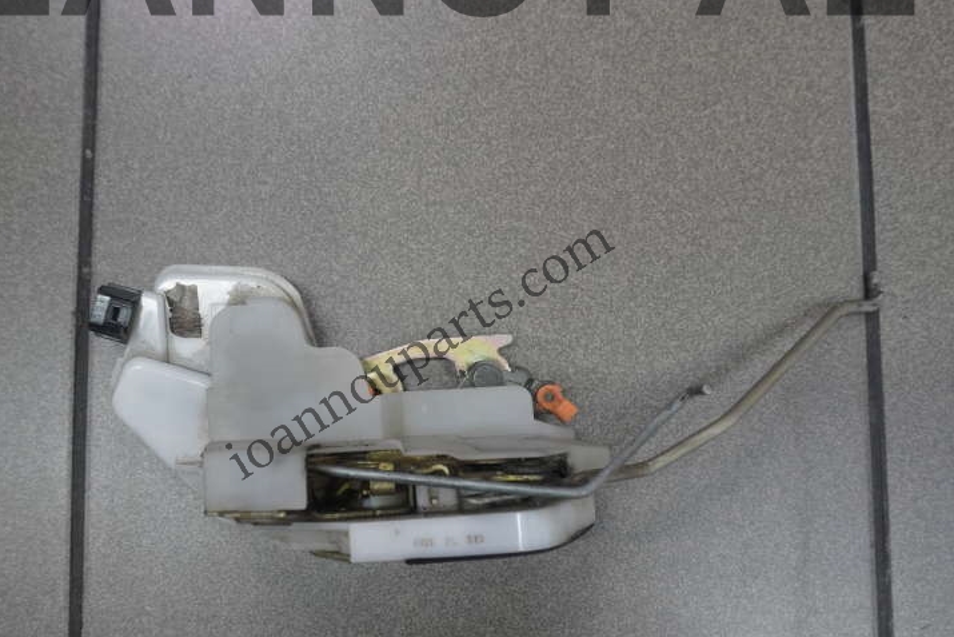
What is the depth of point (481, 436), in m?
0.358
